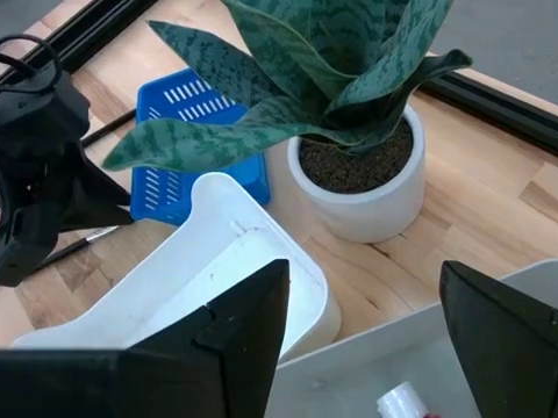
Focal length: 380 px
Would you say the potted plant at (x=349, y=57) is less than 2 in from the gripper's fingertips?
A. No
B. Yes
A.
